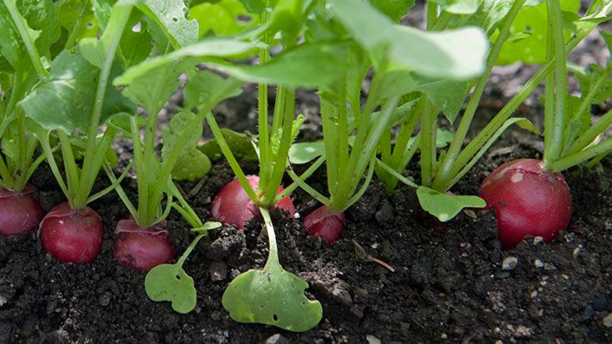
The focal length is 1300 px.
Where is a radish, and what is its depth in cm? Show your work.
Position in the image: (527, 201)
Edges: (485, 179), (568, 223)
Apparent size = sqrt((568 - 485)**2 + (223 - 179)**2) = 94 px
Actual size ~ 3.1 cm
Distance = focal length * actual size / apparent size = 1300 * 3.1 / 94 = 42.9 cm
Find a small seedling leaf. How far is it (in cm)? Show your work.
Position in the image: (272, 299)
Edges: (226, 289), (323, 312)
Apparent size = sqrt((323 - 226)**2 + (312 - 289)**2) = 100 px
Actual size ~ 3.1 cm
Distance = focal length * actual size / apparent size = 1300 * 3.1 / 100 = 40.3 cm
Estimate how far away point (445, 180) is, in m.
0.439
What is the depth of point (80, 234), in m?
0.421
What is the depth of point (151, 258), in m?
0.420
